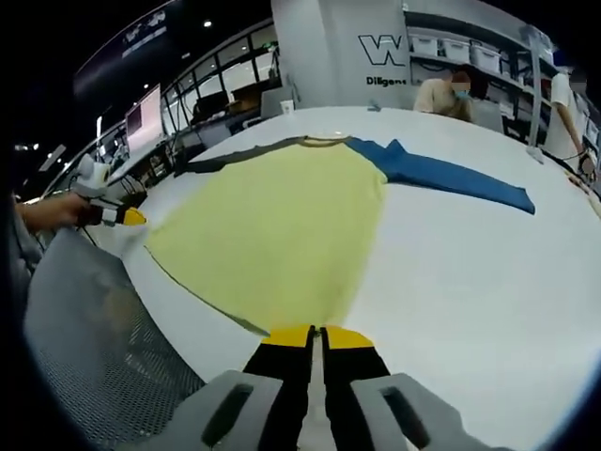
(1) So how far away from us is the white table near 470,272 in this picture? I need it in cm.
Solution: 13.0
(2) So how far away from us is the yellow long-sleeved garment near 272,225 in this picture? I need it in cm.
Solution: 20.6
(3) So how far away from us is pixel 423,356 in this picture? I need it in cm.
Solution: 9.8
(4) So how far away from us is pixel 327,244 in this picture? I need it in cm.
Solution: 17.8
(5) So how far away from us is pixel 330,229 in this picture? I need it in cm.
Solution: 19.0
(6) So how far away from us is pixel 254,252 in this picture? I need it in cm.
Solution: 18.5
